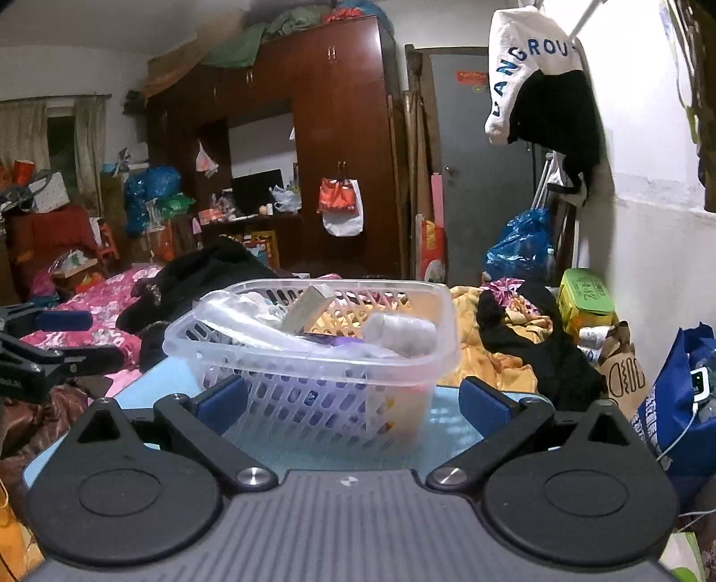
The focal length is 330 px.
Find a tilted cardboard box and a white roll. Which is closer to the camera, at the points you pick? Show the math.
Tilted cardboard box: at (309, 307), depth ≈ 36.1 cm
White roll: at (401, 334), depth ≈ 31.1 cm
Compare the depths: 31.1 < 36.1
Answer: white roll
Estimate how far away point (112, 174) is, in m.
2.70
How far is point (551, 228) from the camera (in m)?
1.49
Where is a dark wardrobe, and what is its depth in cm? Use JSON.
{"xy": [345, 134], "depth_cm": 232.8}
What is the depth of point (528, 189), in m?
2.34
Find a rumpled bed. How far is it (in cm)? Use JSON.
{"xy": [108, 305], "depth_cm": 147.1}
